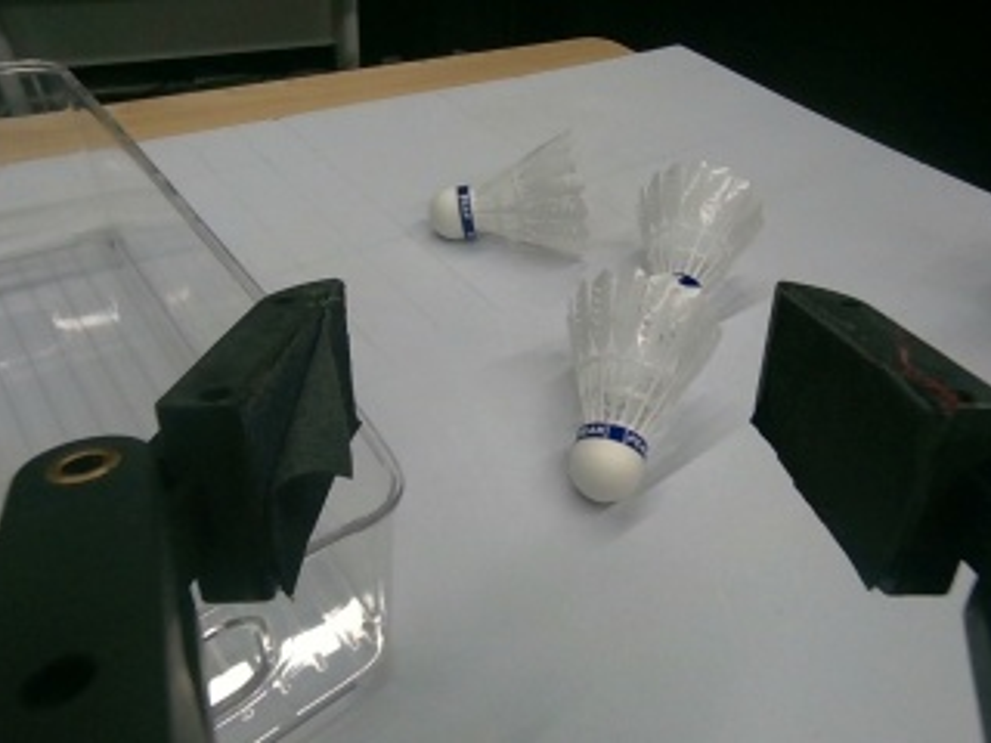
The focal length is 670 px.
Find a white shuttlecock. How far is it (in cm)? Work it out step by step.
Position in the image: (524, 208)
Opposite edges: (438, 195), (580, 195)
Size in pixels = 580 - 438 = 142 px
True size: about 7.2 cm
Depth = focal length * true size / size in pixels = 670 * 7.2 / 142 = 34.0 cm
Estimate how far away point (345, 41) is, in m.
1.715
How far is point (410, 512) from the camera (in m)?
0.226
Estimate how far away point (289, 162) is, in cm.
38.5
